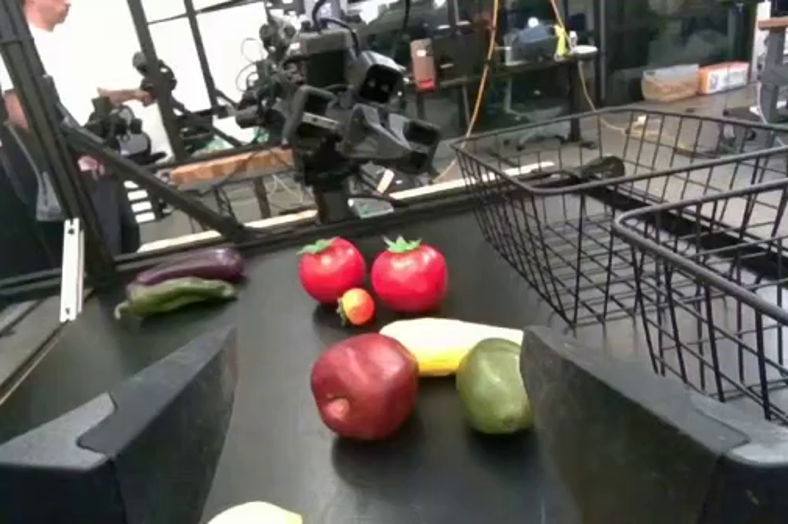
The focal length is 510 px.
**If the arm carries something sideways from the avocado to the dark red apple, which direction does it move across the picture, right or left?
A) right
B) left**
B

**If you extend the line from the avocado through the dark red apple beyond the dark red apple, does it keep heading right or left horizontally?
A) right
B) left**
B

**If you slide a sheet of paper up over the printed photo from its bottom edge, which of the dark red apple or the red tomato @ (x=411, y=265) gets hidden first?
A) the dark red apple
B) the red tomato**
A

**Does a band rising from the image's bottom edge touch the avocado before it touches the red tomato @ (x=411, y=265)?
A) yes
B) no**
A

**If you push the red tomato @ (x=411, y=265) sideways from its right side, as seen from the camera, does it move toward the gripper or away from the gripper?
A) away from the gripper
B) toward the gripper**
B

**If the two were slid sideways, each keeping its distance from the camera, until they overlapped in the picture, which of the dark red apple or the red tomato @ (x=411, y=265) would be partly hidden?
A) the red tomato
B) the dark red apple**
A

